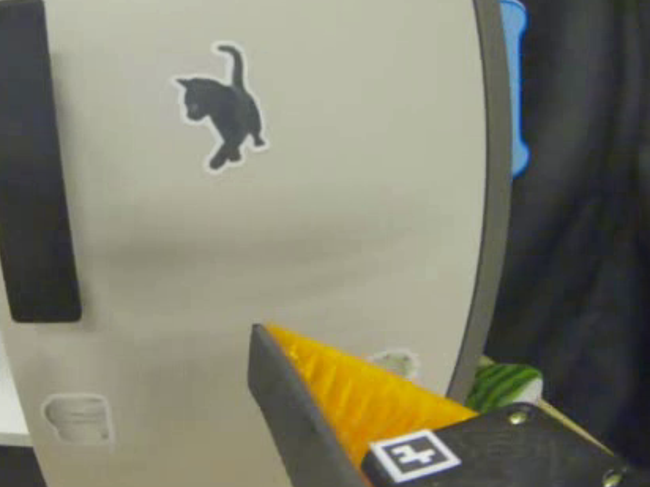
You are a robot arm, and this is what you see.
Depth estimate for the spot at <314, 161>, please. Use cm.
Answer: 22.9 cm.
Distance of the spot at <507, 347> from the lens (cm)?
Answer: Depth: 90.8 cm.
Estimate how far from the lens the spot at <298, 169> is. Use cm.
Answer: I'd estimate 22.8 cm.
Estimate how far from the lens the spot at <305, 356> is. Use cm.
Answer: 14.7 cm, roughly.
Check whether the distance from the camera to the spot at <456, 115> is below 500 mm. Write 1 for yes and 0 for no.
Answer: 1
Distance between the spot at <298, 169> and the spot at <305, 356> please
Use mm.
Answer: Best guess: 110 mm.
